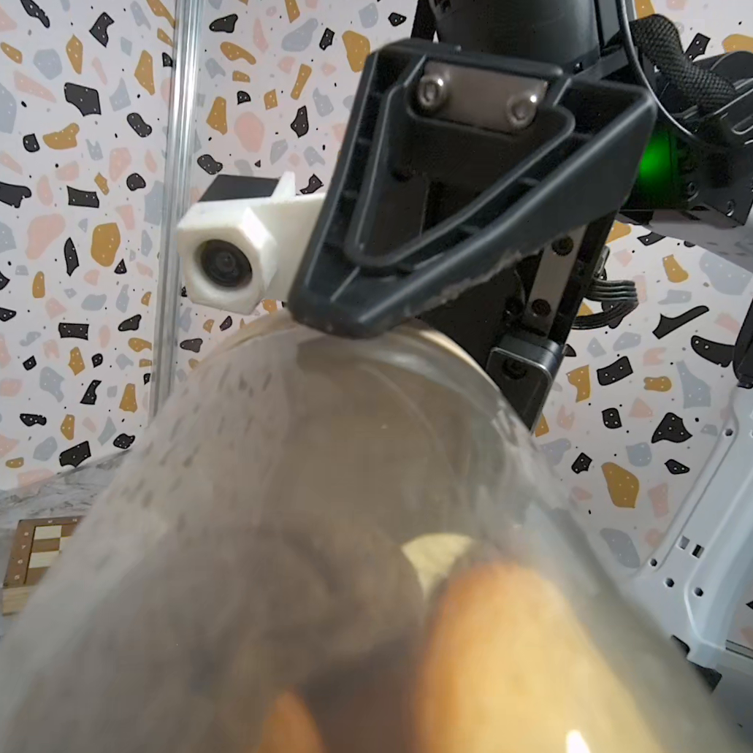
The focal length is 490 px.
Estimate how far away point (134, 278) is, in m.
0.817
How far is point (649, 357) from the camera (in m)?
0.630
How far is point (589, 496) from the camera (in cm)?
68.2
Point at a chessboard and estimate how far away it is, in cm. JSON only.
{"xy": [40, 535], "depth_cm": 54.1}
